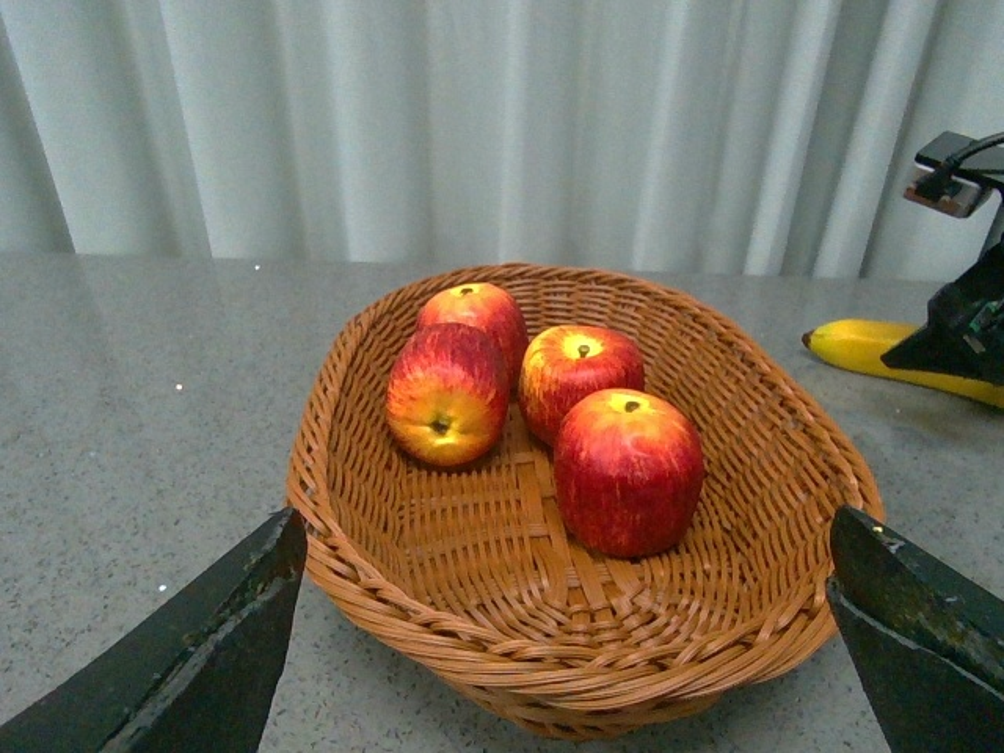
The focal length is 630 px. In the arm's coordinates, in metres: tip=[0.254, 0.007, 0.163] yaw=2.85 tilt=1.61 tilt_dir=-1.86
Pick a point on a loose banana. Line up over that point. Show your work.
Loose banana: at (877, 344)
Going straight down, the gripper lands: below the picture
Offset right in the picture ~ 0.269 m
Offset up in the picture ~ 0.338 m
Picture right, in the arm's axes = (cos(yaw), sin(yaw)) = (cos(2.85), sin(2.85)) = (-0.958, 0.287)
Picture up, in the arm's axes = (-sin(yaw), cos(yaw)) = (-0.287, -0.958)
Move = offset right * picture right + offset up * picture up = 0.269 * (-0.958, 0.287) + 0.338 * (-0.287, -0.958) = (-0.355, -0.247) m
Goal = tip + move = (0.254, 0.007) + (-0.355, -0.247) = (-0.101, -0.240) m
Distance to move = sqrt((-0.355)**2 + (-0.247)**2) = 0.432 m
Already lined up (within 0.02 m)? 0.432 >= 0.02, so no
